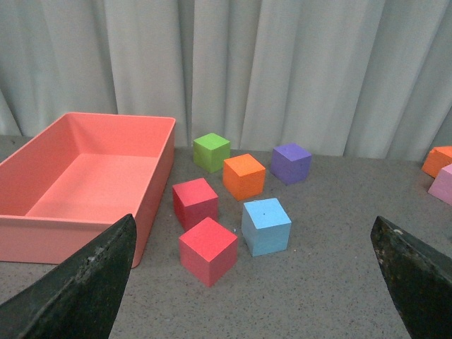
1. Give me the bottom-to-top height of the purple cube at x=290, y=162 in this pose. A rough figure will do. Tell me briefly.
As it sits, the purple cube at x=290, y=162 is 6cm tall.
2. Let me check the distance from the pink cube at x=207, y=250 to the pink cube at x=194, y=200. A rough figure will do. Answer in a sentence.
The 3D distance between the pink cube at x=207, y=250 and the pink cube at x=194, y=200 comes to 10cm.
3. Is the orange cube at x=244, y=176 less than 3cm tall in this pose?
No
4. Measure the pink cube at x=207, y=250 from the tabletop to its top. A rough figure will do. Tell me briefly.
The pink cube at x=207, y=250 stands 6cm high.
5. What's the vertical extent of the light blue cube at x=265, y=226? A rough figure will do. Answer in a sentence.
In this pose, the height of the light blue cube at x=265, y=226 is 6cm.
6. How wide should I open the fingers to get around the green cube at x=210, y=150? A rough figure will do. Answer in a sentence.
The real width of the green cube at x=210, y=150 is roughly 8cm.
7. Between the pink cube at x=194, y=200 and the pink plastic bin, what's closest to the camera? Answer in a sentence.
Comparing the pink cube at x=194, y=200 and the pink plastic bin, the smaller distance from the camera belongs to the pink cube.
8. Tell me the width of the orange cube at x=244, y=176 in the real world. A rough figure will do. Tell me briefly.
Measured across, the orange cube at x=244, y=176 comes to 9cm.
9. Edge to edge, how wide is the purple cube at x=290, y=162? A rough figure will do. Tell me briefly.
Edge to edge, the purple cube at x=290, y=162 spans 8cm.
